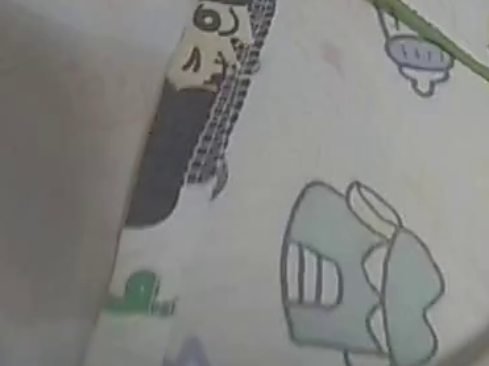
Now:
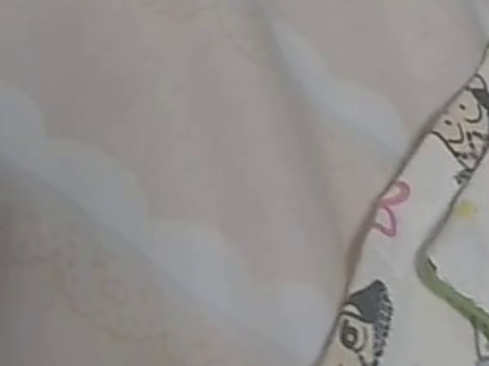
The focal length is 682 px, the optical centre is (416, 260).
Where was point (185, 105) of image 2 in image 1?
out of view
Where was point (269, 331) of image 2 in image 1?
[133, 36]
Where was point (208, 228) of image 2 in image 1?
out of view
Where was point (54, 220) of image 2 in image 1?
out of view
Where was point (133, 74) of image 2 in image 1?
out of view
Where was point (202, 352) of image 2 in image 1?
[71, 70]
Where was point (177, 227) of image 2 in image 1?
out of view
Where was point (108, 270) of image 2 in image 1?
out of view
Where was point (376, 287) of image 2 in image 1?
out of view
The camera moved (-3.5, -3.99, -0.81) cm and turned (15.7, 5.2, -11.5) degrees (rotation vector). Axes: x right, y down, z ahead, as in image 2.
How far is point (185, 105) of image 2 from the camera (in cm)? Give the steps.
In image 1: out of view, so can't triangulate
Estimated depth ≈ 16.0 cm
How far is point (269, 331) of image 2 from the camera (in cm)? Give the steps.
In image 1: (133, 36)
Lens distortion: too large to triangulate
Estimated depth ≈ 15.7 cm
